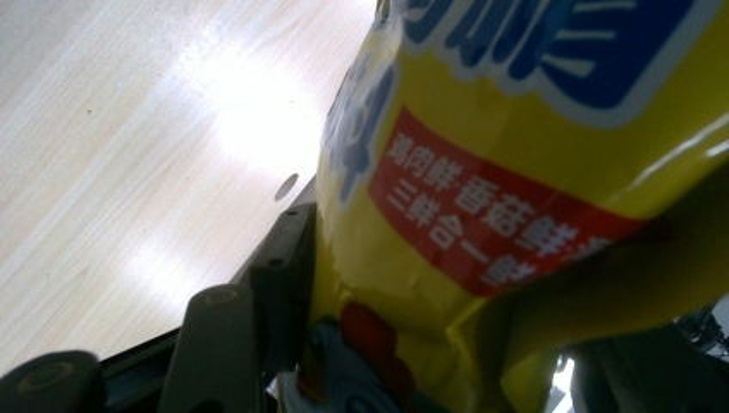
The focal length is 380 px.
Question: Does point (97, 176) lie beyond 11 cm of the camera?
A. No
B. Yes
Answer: B. Yes

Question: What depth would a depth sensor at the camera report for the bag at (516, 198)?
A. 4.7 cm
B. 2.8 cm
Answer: A. 4.7 cm

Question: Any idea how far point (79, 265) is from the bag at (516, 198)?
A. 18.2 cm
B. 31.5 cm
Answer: B. 31.5 cm

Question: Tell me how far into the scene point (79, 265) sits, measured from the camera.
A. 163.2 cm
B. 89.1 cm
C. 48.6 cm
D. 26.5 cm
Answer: D. 26.5 cm

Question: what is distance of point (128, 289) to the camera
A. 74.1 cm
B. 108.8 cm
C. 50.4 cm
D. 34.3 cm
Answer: D. 34.3 cm

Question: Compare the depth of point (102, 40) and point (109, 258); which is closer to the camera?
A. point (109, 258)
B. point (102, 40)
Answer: B. point (102, 40)

